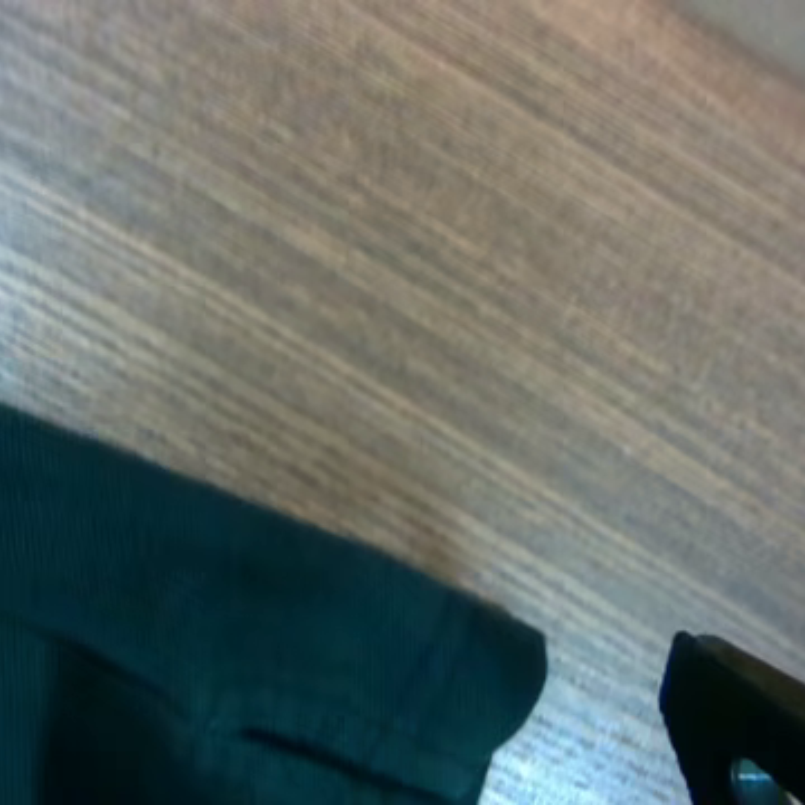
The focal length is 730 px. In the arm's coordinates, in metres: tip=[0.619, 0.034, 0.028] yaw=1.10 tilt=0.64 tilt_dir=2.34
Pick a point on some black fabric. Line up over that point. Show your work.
Black fabric: at (231, 663)
Spot straight below the gripper: (299, 631)
Gap right in the image ≈ -0.011 m
Gap up in the image ≈ -0.005 m
Image right, in the arm's axes = (cos(yaw), sin(yaw)) = (cos(1.10), sin(1.10)) = (0.454, 0.891)
Image up, in the arm's axes = (-sin(yaw), cos(yaw)) = (-0.891, 0.454)
Move = gap right * image right + gap up * image up = -0.011 * (0.454, 0.891) + (-0.005) * (-0.891, 0.454) = (-0.001, -0.012) m
Goal = tip + move = (0.619, 0.034) + (-0.001, -0.012) = (0.618, 0.022) m
Length of the move = sqrt((-0.001)^2 + (-0.012)^2) = 0.012 m
Lined up before the move (within 0.02 m)? 0.012 < 0.02, so yes
